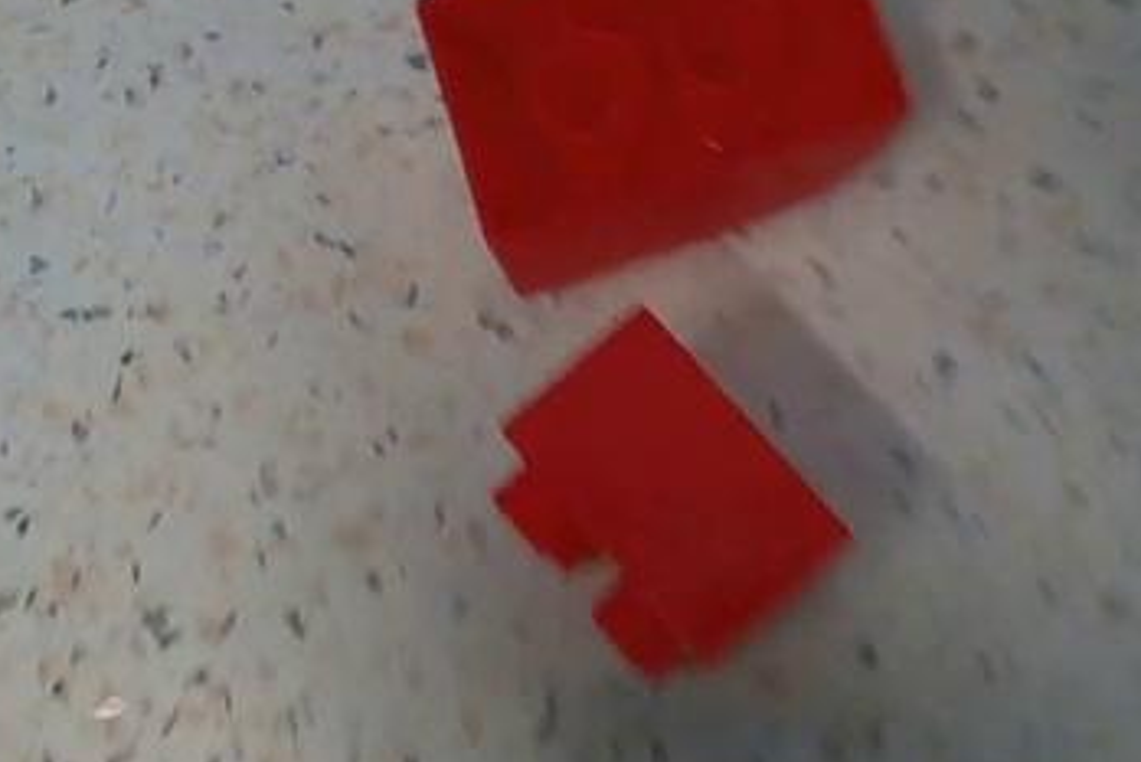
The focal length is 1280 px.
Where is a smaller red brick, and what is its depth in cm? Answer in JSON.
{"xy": [668, 495], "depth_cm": 12.5}
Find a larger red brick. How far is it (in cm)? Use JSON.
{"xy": [665, 73], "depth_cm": 13.9}
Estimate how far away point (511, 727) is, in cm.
15.4
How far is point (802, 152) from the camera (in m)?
0.138
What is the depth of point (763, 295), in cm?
15.7
